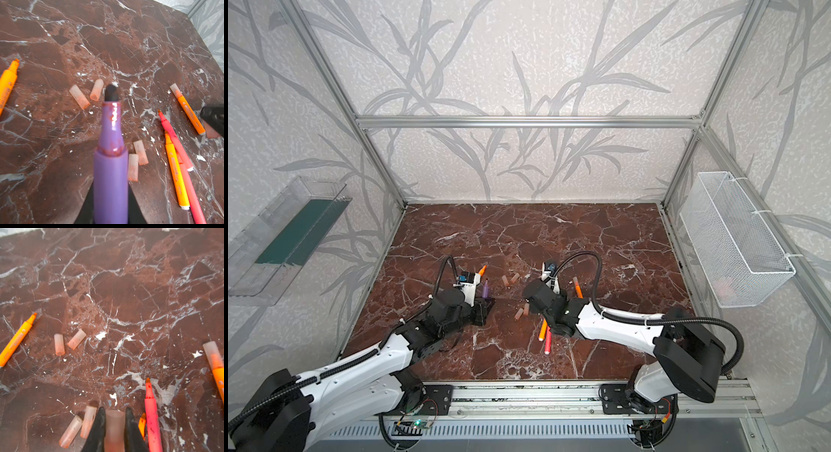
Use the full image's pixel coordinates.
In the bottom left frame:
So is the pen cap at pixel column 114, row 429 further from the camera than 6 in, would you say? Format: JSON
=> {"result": false}
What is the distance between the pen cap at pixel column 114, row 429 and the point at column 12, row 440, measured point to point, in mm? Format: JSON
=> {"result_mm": 223}
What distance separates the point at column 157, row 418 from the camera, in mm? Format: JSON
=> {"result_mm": 160}
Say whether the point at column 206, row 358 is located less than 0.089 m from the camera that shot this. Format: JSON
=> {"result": false}
